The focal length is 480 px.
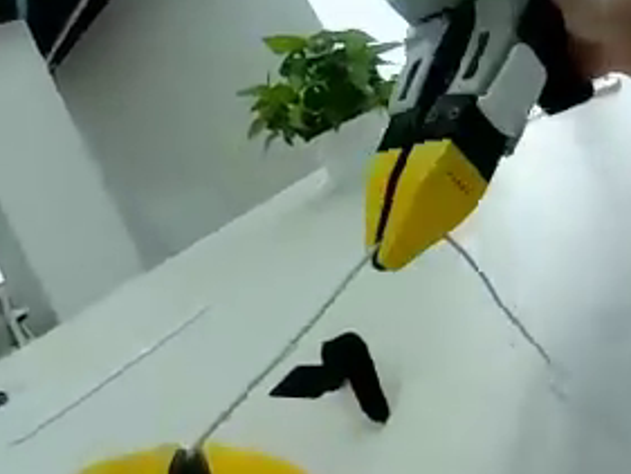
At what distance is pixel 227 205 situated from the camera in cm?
300.3

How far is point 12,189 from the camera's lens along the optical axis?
2.203 metres

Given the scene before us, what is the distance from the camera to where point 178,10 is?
102.63 inches

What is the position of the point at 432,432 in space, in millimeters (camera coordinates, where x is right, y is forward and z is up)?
(59, 203, -88)

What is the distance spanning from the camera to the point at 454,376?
23.8 cm

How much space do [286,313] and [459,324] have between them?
0.654ft

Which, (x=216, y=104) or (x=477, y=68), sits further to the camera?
(x=216, y=104)

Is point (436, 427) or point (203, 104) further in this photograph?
point (203, 104)

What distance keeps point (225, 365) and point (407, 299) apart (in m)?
0.157

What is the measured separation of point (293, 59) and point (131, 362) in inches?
25.98

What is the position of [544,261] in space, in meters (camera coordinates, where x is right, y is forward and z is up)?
(0.164, 0.307, -0.017)

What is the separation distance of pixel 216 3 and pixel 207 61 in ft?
1.211

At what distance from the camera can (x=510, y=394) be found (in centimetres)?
20.1

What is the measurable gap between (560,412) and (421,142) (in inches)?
4.97

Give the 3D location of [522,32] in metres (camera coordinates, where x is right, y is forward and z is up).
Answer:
(0.083, 0.155, 0.073)

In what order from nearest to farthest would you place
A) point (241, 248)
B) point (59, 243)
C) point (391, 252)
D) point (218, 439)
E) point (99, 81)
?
point (391, 252) → point (218, 439) → point (241, 248) → point (59, 243) → point (99, 81)

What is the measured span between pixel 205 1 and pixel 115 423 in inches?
105.81

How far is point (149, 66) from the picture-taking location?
2.879 m

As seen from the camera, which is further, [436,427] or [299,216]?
[299,216]

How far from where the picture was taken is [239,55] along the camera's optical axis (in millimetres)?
2546

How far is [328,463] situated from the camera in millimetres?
210

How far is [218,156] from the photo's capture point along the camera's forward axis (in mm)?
2887

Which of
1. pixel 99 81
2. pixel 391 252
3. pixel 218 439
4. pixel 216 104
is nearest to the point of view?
pixel 391 252
